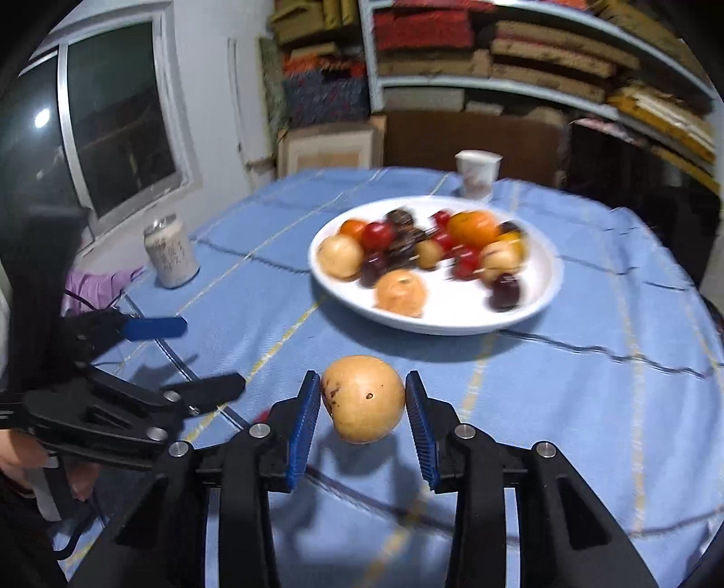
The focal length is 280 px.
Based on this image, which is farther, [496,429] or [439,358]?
[439,358]

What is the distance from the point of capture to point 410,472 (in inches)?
5.65

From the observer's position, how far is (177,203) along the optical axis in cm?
107.0

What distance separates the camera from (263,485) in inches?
2.38

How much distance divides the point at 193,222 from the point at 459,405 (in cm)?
146.6

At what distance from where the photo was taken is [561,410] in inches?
6.02

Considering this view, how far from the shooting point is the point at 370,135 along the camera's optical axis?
45.98 inches

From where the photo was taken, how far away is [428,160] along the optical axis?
1.159 metres

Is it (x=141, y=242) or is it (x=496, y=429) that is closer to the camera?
(x=496, y=429)

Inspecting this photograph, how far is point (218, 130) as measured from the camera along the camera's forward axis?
108.8cm

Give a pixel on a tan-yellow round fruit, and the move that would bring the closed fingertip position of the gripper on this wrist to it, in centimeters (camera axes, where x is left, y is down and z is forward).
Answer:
(364, 398), offset (0.1, 0.1, -1.6)

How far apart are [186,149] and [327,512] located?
1.546 meters

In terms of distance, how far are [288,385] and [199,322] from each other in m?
0.144

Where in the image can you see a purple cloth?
(97, 283)

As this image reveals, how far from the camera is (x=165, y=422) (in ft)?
0.293

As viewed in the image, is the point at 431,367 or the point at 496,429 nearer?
the point at 496,429

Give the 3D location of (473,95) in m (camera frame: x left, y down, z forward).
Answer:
(-0.512, -0.999, 0.948)

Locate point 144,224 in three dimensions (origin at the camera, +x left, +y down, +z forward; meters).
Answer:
(1.014, -0.389, 0.949)

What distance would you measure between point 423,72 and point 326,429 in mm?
1413
